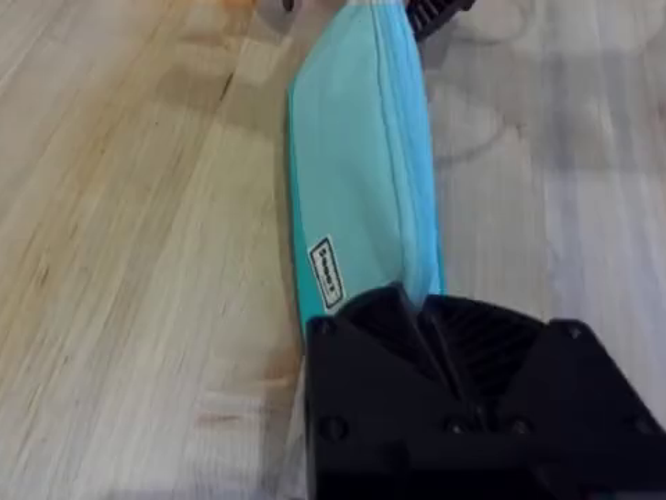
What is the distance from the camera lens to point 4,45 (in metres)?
0.34

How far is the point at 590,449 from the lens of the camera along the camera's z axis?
0.307 feet

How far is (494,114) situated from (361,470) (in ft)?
1.10

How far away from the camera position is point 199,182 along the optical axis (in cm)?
30.9

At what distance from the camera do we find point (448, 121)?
367 mm

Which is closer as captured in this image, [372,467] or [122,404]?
[372,467]

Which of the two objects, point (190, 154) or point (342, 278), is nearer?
point (342, 278)

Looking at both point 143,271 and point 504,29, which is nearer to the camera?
point 143,271

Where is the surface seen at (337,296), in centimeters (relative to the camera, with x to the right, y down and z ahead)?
(0.2, 2.1, 22.6)

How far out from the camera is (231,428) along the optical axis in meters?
0.24

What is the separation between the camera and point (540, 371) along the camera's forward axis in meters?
0.12

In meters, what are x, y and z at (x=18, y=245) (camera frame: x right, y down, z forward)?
(-0.175, -0.003, 0.271)

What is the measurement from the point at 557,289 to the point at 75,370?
10.78 inches

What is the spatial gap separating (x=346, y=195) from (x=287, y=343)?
0.294ft

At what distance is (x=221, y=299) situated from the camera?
27.5cm

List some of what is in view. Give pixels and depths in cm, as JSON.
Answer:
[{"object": "bag", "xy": [361, 167], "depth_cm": 22.3}]

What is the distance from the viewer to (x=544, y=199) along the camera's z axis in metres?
0.35

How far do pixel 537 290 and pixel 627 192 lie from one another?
117 millimetres
